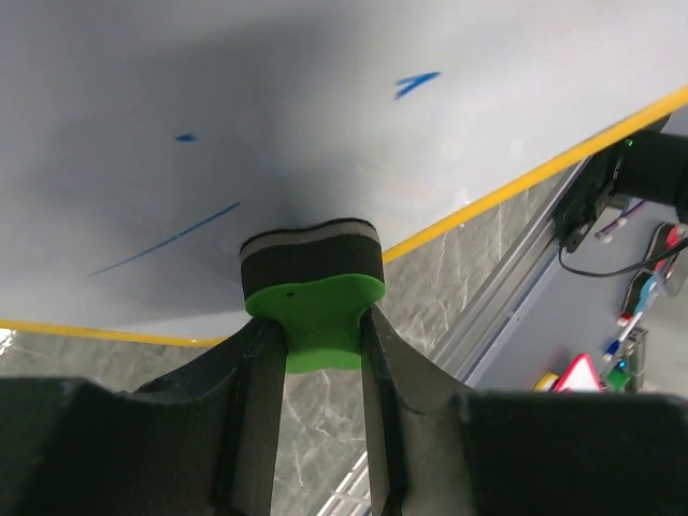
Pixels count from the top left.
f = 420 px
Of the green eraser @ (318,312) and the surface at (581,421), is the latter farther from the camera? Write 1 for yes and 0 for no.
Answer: 0
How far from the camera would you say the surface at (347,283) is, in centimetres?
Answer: about 11.5 centimetres
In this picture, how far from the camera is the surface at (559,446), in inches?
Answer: about 1.2 inches
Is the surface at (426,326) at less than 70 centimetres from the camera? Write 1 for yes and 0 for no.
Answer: 1
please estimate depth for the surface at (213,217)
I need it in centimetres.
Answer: about 11.5 centimetres
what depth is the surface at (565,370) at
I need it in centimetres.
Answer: about 59.1 centimetres
